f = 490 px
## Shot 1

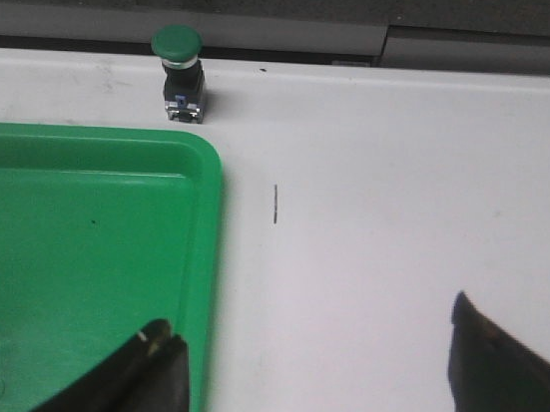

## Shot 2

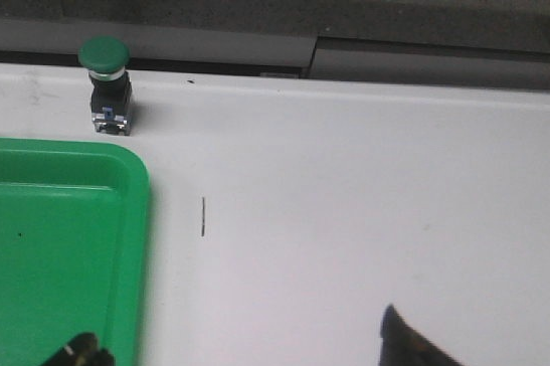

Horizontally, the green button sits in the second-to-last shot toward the left.
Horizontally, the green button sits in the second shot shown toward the left.
